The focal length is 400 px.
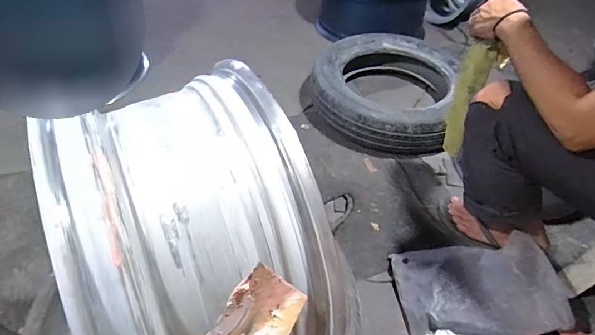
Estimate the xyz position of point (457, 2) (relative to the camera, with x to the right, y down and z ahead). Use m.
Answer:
(0.663, -0.684, 1.616)

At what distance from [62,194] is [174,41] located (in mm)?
1336

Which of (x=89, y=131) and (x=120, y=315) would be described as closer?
(x=120, y=315)

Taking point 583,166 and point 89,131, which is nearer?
point 89,131

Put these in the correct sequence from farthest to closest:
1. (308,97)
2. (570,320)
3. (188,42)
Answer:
(188,42), (308,97), (570,320)

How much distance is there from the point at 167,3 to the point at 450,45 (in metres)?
1.322

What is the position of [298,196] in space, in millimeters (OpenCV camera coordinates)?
(1, 30, 428)

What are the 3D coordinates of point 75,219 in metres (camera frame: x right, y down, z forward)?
(-0.191, 0.044, 0.356)

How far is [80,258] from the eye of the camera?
0.350 metres

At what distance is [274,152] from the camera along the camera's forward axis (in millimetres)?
435

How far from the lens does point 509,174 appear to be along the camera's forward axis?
2.458 feet

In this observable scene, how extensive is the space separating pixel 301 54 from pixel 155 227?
3.960 feet

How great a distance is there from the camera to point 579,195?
69.9cm

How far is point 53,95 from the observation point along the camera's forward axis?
148.0 cm

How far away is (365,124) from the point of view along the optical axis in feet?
3.712

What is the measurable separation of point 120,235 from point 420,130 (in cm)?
88.9

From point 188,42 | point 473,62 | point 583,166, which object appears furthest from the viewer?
point 188,42

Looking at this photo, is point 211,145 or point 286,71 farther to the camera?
point 286,71

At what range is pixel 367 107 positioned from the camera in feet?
3.644

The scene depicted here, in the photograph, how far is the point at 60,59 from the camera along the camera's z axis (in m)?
1.406

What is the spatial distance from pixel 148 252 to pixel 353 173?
776 mm

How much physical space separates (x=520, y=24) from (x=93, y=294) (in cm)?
73.3

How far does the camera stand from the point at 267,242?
417mm
